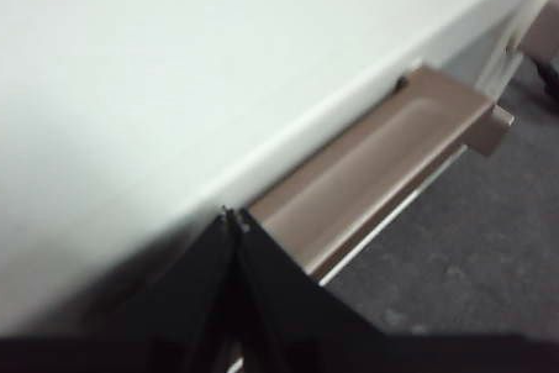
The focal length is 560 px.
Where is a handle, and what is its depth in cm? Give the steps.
Pixel: (385, 158)
Opposite edges: (350, 128), (410, 200)
Size in the image = √((410 - 350)² + (200 - 128)²) = 94 px
True size ≈ 2.8 cm
Distance = focal length · true size / size in the image = 560 · 2.8 / 94 = 16.7 cm
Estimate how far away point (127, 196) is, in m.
0.133
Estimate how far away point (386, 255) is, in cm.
35.8
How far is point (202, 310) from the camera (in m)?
0.086
